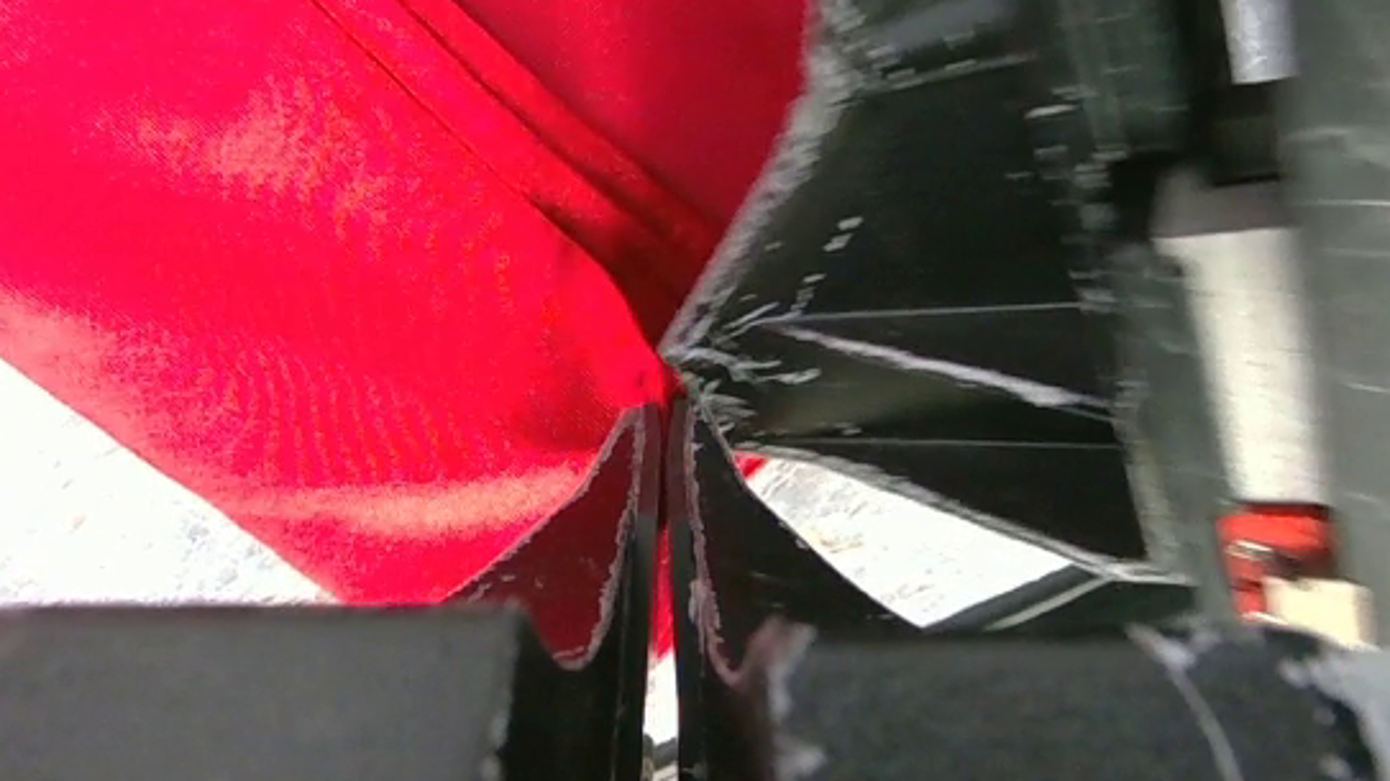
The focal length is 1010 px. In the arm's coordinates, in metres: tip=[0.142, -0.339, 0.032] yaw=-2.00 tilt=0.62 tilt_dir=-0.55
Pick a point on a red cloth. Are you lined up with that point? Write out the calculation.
Red cloth: pixel (323, 47)
Spot straight below the gripper: (661, 407)
Offset right in the image ≈ -0.049 m
Offset up in the image ≈ 0.056 m
Image right, in the arm's axes = (cos(yaw), sin(yaw)) = (cos(-2.00), sin(-2.00)) = (-0.416, -0.909)
Image up, in the arm's axes = (-sin(yaw), cos(yaw)) = (0.909, -0.416)
Move = offset right × image right + offset up × image up = -0.049 × (-0.416, -0.909) + 0.056 × (0.909, -0.416) = (0.071, 0.021) m
Target = tip + move = (0.142, -0.339) + (0.071, 0.021) = (0.213, -0.318) m
Length of the move = √(0.071² + 0.021²) = 0.074 m
Lined up (within 0.02 m)? 0.074 ≥ 0.02, so no
